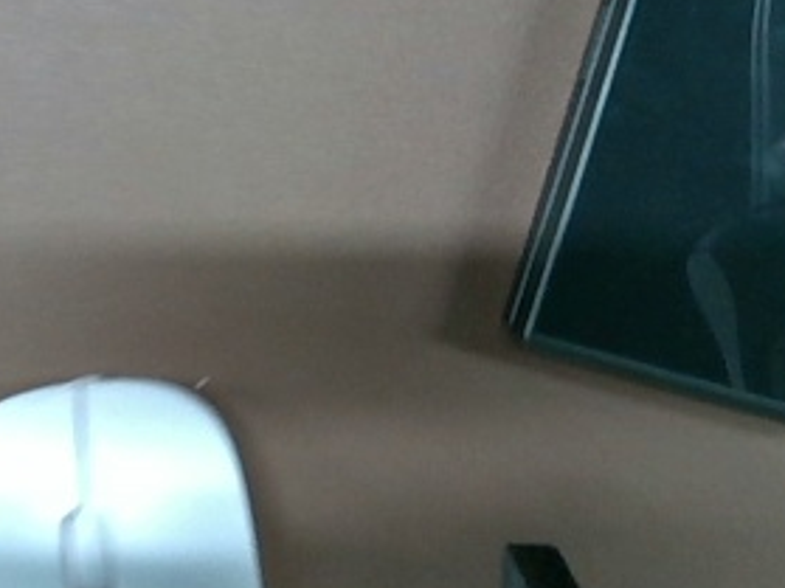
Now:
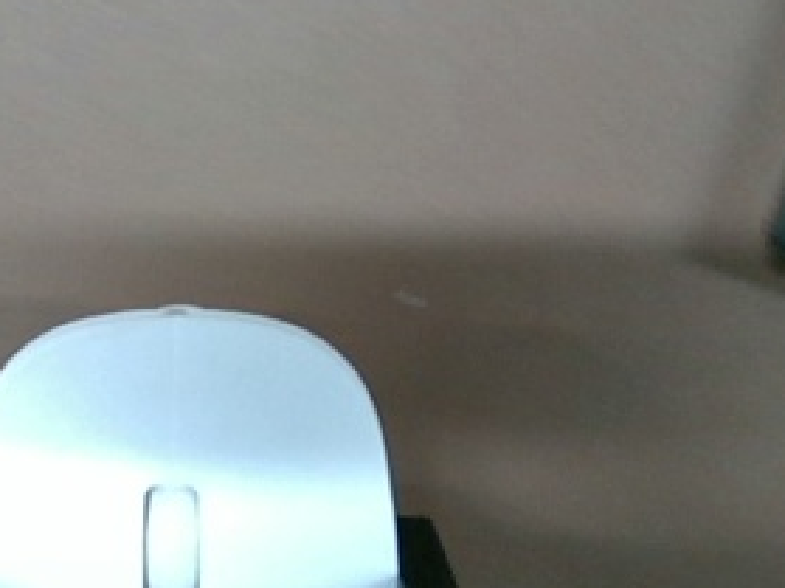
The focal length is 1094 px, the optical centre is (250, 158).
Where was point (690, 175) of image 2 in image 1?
[433, 267]
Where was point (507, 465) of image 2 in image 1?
[289, 520]
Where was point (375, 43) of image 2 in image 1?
[162, 163]
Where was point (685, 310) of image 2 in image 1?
[433, 381]
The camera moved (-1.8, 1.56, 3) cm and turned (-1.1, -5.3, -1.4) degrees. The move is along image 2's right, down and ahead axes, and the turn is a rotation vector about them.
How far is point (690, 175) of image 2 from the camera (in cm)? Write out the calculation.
In image 1: (433, 267)
Lens distortion: small
With the camera's turn undone = (433, 267) rotated by (1.1, 5.3, 1.4) degrees = (536, 254)
Parallax in x = 536 − 690 = -154 px
Pixels from centre = 536 − 250 = 286 px
Depth = (focal length × move right − pixels from centre × move ahead) / parallax = (1094 × (-1.8) − 286 × 3) / (-154) = (-1969.2 − 858) / (-154) = -2827.2 / (-154) = 18.4 cm
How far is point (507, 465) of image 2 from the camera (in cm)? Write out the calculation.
In image 1: (289, 520)
Lens distortion: small
With the camera's turn undone = (289, 520) rotated by (1.1, 5.3, 1.4) degrees = (382, 501)
Parallax in x = 382 − 507 = -125 px
Pixels from centre = 382 − 250 = 132 px
Depth = (focal length × move right − pixels from centre × move ahead) / parallax = (1094 × (-1.8) − 132 × 3) / (-125) = (-1969.2 − 396) / (-125) = -2365.2 / (-125) = 18.9 cm
